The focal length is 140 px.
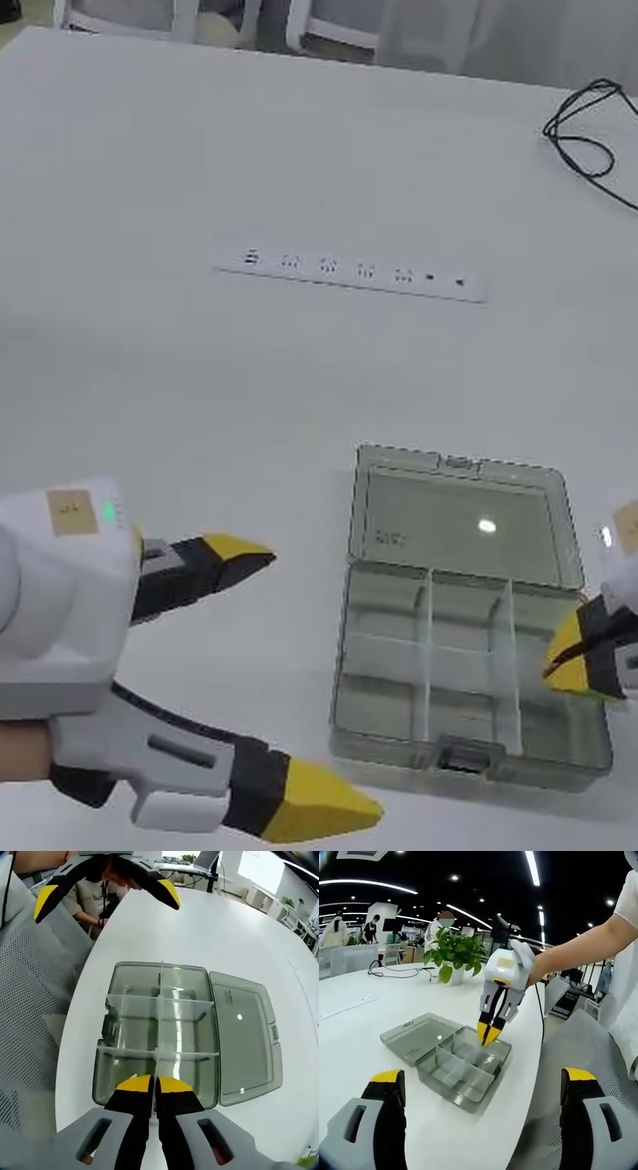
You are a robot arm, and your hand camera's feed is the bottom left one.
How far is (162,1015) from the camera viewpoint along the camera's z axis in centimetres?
17.8

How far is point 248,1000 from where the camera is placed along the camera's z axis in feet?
0.585

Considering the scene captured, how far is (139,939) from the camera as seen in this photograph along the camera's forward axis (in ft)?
0.842

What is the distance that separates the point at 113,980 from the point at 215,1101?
16.5 cm

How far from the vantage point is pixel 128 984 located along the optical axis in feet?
0.627

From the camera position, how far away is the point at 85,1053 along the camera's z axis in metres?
0.157

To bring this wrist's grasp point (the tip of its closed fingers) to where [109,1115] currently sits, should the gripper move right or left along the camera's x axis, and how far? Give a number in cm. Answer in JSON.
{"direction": "left", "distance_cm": 2.3}

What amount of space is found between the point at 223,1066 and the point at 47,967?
0.936 feet

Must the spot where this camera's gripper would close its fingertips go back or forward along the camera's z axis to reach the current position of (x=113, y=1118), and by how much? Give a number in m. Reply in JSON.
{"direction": "back", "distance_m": 0.075}

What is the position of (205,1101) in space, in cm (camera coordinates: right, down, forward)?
(4.5, 8.6, 10.9)

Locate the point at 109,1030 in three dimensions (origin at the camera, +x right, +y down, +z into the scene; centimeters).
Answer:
(-5.2, 2.0, 13.7)

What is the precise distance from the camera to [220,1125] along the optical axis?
0.044 m

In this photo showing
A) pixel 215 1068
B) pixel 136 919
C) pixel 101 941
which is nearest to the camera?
pixel 215 1068

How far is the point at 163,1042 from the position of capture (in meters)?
0.170

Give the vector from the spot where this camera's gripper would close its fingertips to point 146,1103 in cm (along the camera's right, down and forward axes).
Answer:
(-0.7, -1.2, -5.7)

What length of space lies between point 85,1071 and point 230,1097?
171mm

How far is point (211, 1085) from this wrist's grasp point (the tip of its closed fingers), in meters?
0.054

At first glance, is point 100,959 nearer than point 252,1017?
No

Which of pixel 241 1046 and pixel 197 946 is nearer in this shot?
pixel 241 1046

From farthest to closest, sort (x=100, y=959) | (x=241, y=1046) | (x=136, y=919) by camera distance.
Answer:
(x=136, y=919)
(x=100, y=959)
(x=241, y=1046)

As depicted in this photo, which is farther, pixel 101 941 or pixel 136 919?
pixel 136 919

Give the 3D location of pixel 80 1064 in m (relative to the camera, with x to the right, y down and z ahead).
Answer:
(-0.101, 0.068, 0.150)

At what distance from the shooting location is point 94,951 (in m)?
0.238

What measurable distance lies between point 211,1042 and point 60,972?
0.823 ft

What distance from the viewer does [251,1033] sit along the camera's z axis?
158mm

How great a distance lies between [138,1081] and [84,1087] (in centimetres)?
10.0

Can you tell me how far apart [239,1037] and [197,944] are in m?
0.199
